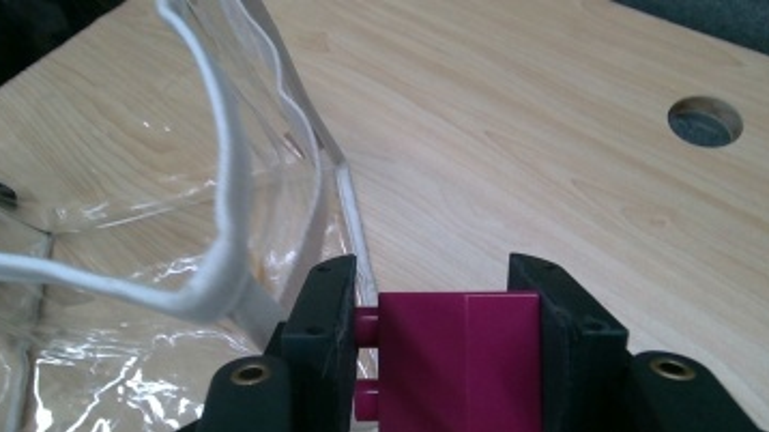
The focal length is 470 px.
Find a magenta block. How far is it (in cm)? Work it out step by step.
Location: (458, 338)
Edges: (381, 383), (538, 383)
Size in pixels = 538 − 381 = 157 px
True size ≈ 2.9 cm
Distance from the camera = focal length × true size ÷ size in pixels = 470 × 2.9 ÷ 157 = 8.7 cm
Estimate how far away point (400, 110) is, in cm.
38.0
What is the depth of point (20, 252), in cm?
36.5
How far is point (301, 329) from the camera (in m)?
0.07
